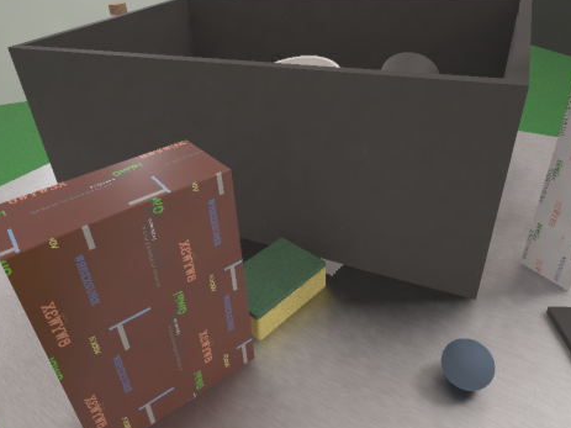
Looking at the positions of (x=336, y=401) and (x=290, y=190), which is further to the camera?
(x=290, y=190)

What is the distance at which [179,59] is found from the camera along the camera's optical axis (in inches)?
17.77

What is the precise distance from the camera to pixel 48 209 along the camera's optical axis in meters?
0.27

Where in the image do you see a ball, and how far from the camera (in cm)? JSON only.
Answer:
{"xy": [468, 364], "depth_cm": 35.8}

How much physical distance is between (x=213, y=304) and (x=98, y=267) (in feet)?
0.34

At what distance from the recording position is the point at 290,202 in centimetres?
49.3

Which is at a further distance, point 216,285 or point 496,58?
point 496,58

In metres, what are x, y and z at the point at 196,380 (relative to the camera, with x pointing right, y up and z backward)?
(-0.074, -0.137, -0.372)

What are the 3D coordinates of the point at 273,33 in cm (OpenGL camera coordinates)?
(-2.3, 33.3, -80.2)

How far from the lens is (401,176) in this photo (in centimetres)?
41.9

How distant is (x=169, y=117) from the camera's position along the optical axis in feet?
1.64

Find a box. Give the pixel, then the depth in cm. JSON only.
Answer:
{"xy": [131, 285], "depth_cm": 28.8}

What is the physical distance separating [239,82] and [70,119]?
0.920ft

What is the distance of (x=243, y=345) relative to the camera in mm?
391

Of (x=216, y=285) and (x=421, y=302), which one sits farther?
(x=421, y=302)

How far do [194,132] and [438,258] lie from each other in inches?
11.52

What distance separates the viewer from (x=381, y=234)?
0.47 m

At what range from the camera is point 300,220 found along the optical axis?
1.642ft

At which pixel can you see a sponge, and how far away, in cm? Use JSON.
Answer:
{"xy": [280, 284], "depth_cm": 43.8}

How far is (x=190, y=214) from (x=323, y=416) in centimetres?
19.9
